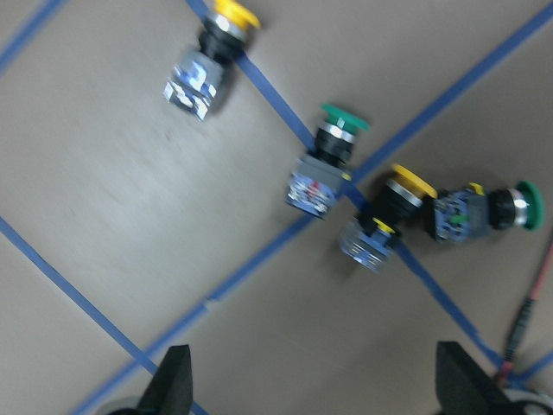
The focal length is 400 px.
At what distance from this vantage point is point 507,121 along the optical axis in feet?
1.017

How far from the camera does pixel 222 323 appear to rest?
0.351 m

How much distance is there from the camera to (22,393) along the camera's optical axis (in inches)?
14.52

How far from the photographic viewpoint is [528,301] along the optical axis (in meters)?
0.342

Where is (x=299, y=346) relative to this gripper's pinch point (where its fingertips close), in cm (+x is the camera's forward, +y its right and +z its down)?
(19.5, 0.6, 6.4)

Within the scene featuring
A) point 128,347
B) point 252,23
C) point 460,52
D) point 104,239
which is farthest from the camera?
point 128,347

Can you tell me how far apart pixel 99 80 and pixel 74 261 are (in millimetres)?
150

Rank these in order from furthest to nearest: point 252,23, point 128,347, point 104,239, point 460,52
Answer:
point 128,347 → point 104,239 → point 460,52 → point 252,23

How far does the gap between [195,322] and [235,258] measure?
7.0cm

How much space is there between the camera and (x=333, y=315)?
13.72 inches

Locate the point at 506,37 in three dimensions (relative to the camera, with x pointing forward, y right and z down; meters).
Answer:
(0.295, 0.169, -0.127)

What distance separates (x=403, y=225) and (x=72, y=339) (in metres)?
0.305

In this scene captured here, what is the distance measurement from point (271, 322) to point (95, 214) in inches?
6.85

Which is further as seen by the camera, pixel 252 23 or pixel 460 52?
pixel 460 52

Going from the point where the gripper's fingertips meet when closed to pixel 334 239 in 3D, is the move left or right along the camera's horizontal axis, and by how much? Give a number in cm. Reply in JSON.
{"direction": "right", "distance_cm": 3.4}

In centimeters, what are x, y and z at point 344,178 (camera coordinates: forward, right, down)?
(29.5, 4.8, -2.2)

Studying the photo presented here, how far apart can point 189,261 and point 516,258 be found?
0.275 metres

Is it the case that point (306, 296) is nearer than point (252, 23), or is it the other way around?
point (252, 23)

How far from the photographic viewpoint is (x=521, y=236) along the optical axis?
0.332 meters

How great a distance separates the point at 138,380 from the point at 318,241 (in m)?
0.209

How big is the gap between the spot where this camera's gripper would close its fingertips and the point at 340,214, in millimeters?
180

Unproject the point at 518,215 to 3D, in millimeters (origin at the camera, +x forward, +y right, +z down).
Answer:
(295, 177, 5)

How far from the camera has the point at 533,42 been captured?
0.296 metres

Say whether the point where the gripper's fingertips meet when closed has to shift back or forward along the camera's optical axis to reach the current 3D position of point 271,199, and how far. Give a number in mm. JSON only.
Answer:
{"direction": "forward", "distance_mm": 165}

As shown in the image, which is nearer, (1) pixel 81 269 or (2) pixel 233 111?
(2) pixel 233 111

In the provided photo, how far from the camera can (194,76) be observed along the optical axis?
0.885 ft

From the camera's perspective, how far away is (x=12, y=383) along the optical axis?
36.6 centimetres
